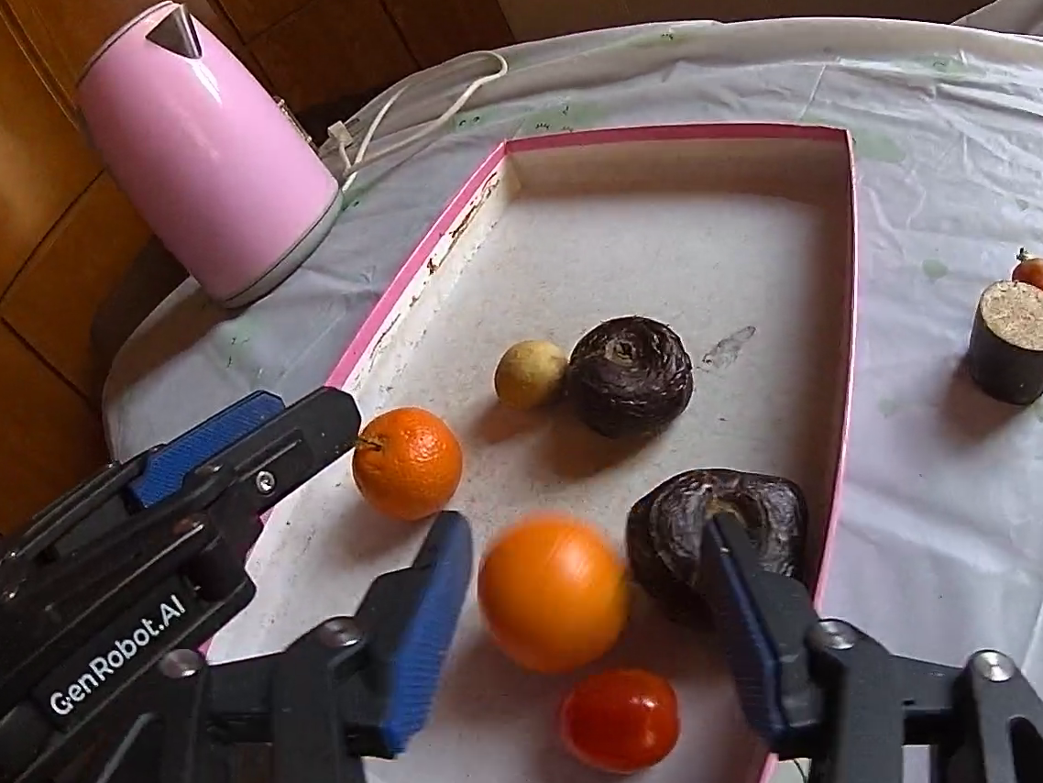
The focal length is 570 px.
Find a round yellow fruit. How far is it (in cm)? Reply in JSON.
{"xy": [530, 370], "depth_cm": 19.4}
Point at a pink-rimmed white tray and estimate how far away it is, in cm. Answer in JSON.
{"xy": [713, 230], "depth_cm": 24.2}
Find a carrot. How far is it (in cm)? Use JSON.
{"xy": [1038, 271], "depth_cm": 15.5}
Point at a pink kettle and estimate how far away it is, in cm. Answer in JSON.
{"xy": [193, 139], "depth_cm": 29.5}
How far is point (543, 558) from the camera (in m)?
0.12
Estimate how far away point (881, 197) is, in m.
0.23
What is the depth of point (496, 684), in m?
0.15
